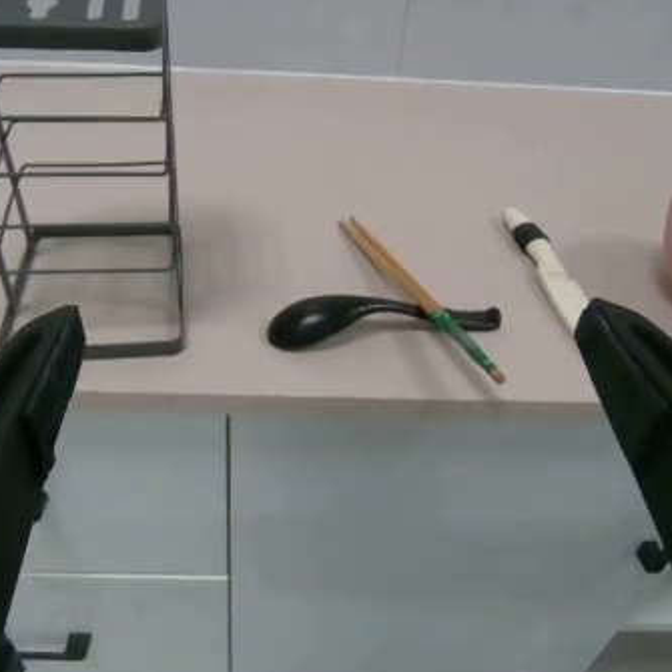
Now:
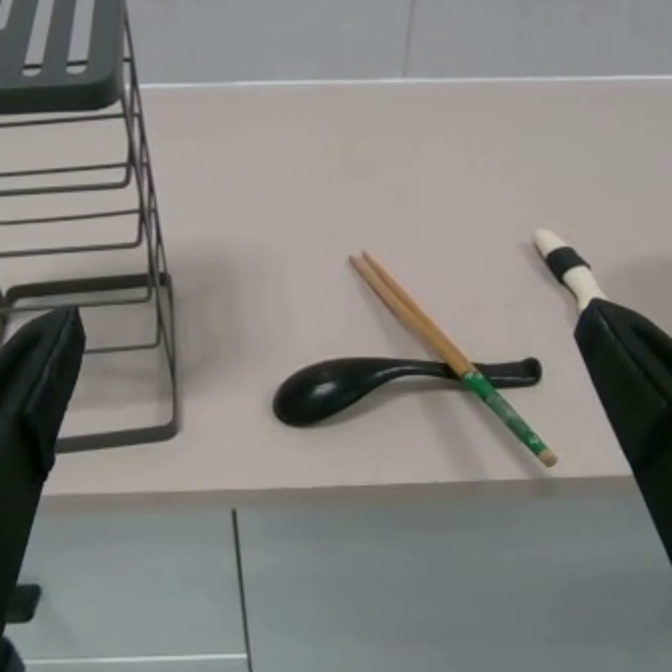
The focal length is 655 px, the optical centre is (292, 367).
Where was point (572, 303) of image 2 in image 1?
[532, 269]
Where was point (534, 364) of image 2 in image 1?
[495, 312]
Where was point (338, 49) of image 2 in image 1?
[338, 45]
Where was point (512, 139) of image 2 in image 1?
[492, 134]
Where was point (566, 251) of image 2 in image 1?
[530, 226]
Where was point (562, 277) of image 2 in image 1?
[525, 247]
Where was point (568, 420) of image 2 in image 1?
[521, 358]
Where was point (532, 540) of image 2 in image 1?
[486, 466]
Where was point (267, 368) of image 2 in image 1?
[264, 301]
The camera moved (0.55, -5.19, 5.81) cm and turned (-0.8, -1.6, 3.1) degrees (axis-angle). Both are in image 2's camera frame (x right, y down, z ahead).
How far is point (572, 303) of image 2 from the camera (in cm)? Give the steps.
Match in image 1: (532, 269)
Lens distortion: small
With the camera's turn undone = (532, 269) rotated by (0.8, 1.6, -3.1) degrees = (548, 245)
Disparity in y = 245 − 303 = -58 px
Pixels from centre = 245 − 367 = -122 px
Depth = (focal length × move down − pixels from centre × move ahead) / disparity = (655 × (-5.19) − (-122) × 5.81) / (-58) = (-3399.45 − (-708.82)) / (-58) = -2690.63 / (-58) = 46.4 cm
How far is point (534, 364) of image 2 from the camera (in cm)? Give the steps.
Match in image 1: (495, 312)
Lens distortion: small
With the camera's turn undone = (495, 312) rotated by (0.8, 1.6, -3.1) degrees = (512, 291)
Disparity in y = 291 − 364 = -73 px
Pixels from centre = 291 − 367 = -76 px
Depth = (focal length × move down − pixels from centre × move ahead) / disparity = (655 × (-5.19) − (-76) × 5.81) / (-73) = (-3399.45 − (-441.56)) / (-73) = -2957.89 / (-73) = 40.5 cm
